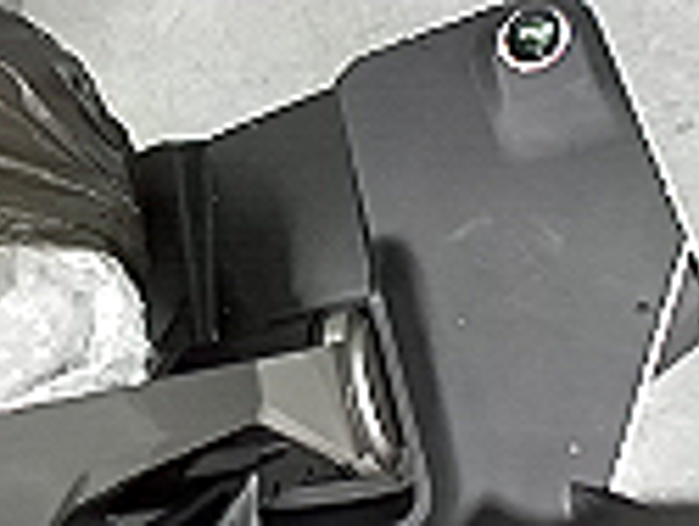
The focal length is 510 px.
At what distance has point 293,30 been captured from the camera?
82.0 centimetres

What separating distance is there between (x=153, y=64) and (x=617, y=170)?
84.2 centimetres

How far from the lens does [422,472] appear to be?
14.38 inches

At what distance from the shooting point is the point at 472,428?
38.1cm

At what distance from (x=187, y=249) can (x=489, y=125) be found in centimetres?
31.5

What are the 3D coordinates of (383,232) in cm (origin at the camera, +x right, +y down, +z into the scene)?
(2.9, -2.7, 43.5)

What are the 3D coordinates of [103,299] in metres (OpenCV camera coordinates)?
(-0.160, 0.024, 0.327)

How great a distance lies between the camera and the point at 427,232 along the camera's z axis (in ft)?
1.387

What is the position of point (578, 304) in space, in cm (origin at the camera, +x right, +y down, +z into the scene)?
(16.7, 3.1, 37.1)

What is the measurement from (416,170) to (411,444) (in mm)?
223

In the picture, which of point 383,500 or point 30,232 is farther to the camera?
point 383,500

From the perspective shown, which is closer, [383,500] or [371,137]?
[383,500]

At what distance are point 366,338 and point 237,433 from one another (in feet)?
0.352

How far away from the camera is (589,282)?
371 mm

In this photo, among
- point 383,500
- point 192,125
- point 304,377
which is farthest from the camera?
point 192,125

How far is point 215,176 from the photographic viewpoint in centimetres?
55.3

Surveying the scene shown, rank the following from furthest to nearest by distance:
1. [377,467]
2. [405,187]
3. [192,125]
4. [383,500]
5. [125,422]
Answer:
[192,125] → [405,187] → [383,500] → [377,467] → [125,422]

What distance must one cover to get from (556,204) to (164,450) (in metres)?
0.322

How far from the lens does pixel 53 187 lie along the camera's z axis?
1.051 feet

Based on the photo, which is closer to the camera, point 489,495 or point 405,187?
point 489,495

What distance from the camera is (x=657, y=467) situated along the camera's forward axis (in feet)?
1.925

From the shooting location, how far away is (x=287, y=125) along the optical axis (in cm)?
53.4

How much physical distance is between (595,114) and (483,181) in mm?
96
